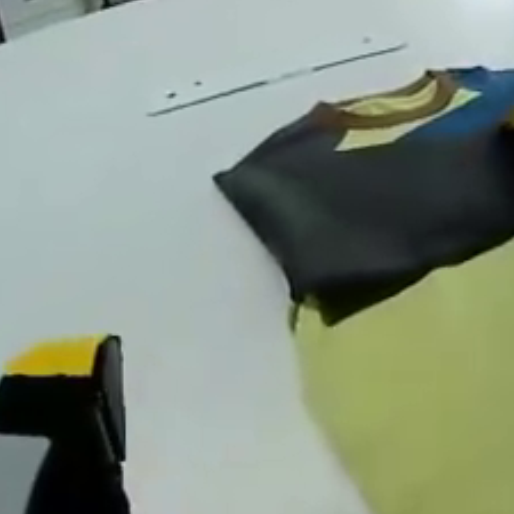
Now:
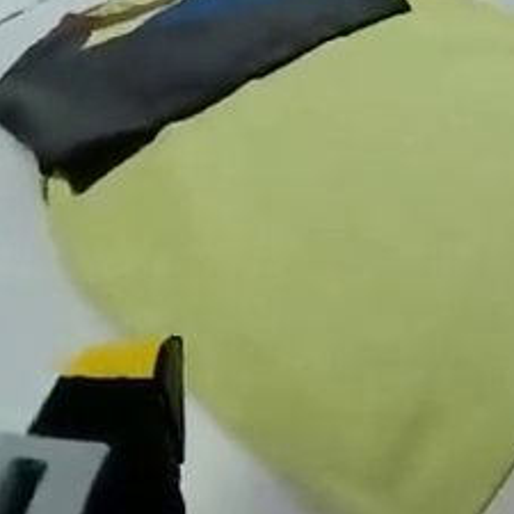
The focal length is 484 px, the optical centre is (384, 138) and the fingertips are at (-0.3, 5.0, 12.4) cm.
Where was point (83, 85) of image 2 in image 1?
[340, 198]
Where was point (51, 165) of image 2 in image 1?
[303, 289]
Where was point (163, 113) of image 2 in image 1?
[430, 256]
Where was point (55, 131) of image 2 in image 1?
[310, 247]
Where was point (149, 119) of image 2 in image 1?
[415, 261]
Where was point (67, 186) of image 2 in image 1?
[318, 315]
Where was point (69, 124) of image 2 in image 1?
[325, 243]
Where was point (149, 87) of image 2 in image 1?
[415, 221]
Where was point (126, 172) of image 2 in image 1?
[384, 314]
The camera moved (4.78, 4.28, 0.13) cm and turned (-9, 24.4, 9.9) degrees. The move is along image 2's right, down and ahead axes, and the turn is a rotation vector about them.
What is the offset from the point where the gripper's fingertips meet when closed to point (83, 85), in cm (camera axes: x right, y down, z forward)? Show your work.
In image 1: (340, 198)
Lens distortion: too large to triangulate
Depth ~ 27.2 cm
Right of the camera ~ -19.8 cm
Down from the camera ~ -3.5 cm
From the fingertips = (right, down, depth) - fingertips = (-19.8, -3.5, 27.2) - (-0.3, 5.0, 12.4) = (-19.5, -8.5, 14.8) cm
Is that point where the fingertips would close? no
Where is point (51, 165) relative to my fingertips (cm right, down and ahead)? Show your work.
In image 1: (303, 289)
Lens distortion: large, but it has little effect on this depth
With the camera's turn undone = (303, 289) rotated by (9, -24.4, -9.9) degrees = (96, 259)
Parallax in y = 259 - 165 = 94 px
Pixels from centre = 259 - 138 = 121 px
Depth = (focal length * move down - pixels from centre * move ahead) / parallax = (484 * 4.28 - 121 * 0.13) / 94 = (2071.52 - 15.73) / 94 = 2055.79 / 94 = 21.9 cm
Right of the camera ~ -18.3 cm
Down from the camera ~ 1.5 cm
From the fingertips = (right, down, depth) - fingertips = (-18.3, 1.5, 21.9) - (-0.3, 5.0, 12.4) = (-18.0, -3.5, 9.5) cm
Is that point where the fingertips would close? no
